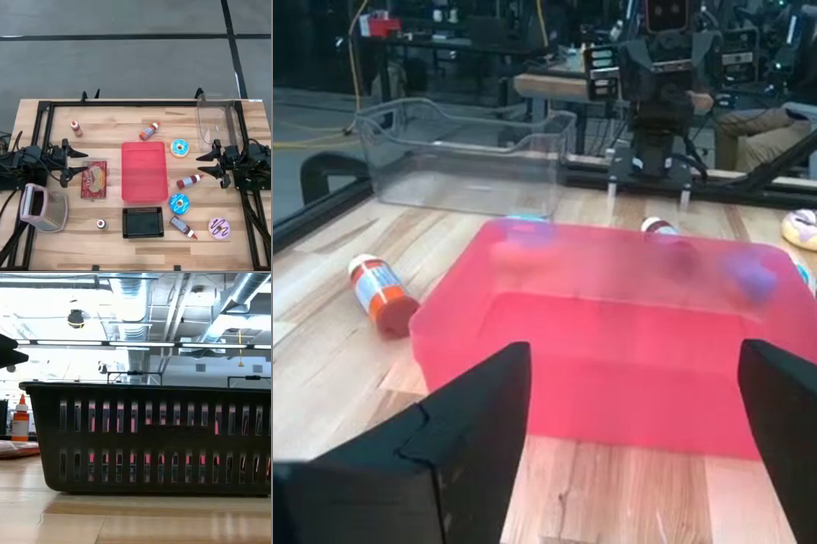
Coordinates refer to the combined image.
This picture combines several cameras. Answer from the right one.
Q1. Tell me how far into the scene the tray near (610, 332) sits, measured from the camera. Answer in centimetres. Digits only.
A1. 39.7

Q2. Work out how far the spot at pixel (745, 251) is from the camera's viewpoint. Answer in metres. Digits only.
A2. 0.401

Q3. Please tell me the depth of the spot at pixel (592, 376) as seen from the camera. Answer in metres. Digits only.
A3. 0.264

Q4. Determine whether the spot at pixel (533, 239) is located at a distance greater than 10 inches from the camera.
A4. Yes

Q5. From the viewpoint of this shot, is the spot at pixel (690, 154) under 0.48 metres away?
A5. No

